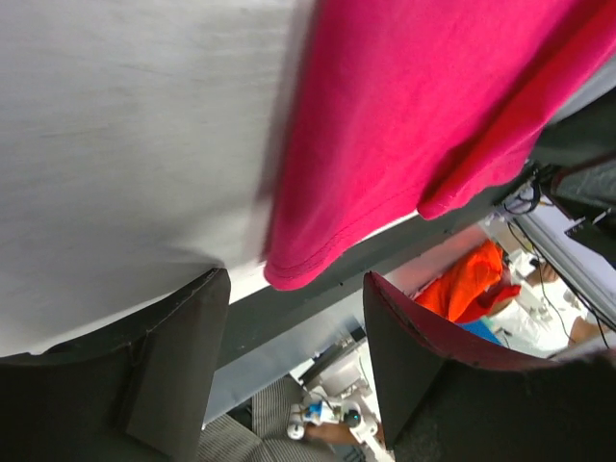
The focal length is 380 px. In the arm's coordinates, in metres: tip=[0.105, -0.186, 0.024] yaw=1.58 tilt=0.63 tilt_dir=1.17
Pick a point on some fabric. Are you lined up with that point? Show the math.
Fabric: pixel (426, 100)
Spot straight below the gripper: (287, 270)
Error right in the image ≈ 0.060 m
Error up in the image ≈ 0.050 m
Image right, in the arm's axes = (cos(yaw), sin(yaw)) = (cos(1.58), sin(1.58)) = (-0.009, 1.000)
Image up, in the arm's axes = (-sin(yaw), cos(yaw)) = (-1.000, -0.009)
Move = error right × image right + error up × image up = 0.060 × (-0.009, 1.000) + 0.050 × (-1.000, -0.009) = (-0.051, 0.060) m
Goal = tip + move = (0.105, -0.186) + (-0.051, 0.060) = (0.054, -0.126) m
Distance to move = √((-0.051)² + 0.060²) = 0.079 m
Lined up (within 0.02 m)? 0.079 ≥ 0.02, so no
